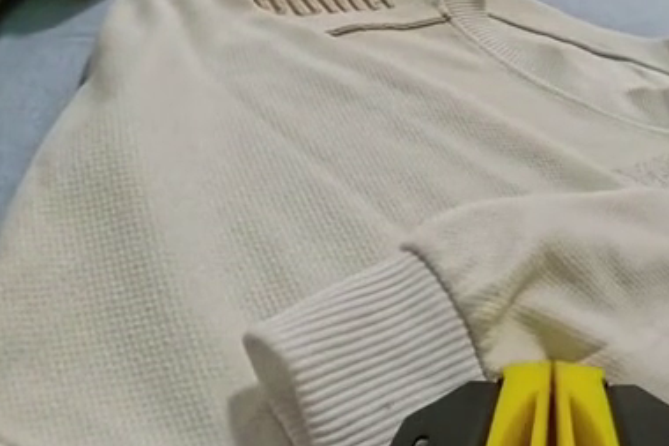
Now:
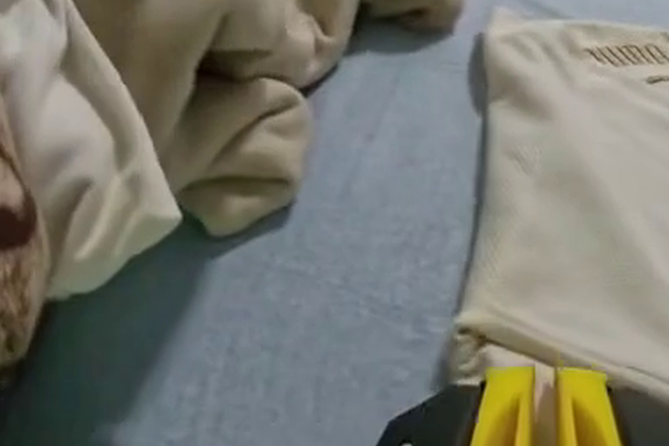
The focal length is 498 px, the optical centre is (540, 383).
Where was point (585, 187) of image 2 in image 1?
[121, 197]
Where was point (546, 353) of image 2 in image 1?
out of view
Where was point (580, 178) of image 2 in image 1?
[116, 185]
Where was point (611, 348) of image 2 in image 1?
out of view
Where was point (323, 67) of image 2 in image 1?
out of view
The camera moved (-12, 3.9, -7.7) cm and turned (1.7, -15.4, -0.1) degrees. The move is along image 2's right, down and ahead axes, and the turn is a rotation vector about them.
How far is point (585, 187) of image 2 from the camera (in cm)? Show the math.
Match in image 1: (121, 197)
Lens distortion: too large to triangulate
Depth ≈ 23.1 cm
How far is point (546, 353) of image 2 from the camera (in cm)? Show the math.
Match in image 1: out of view, so can't triangulate
Depth ≈ 20.0 cm
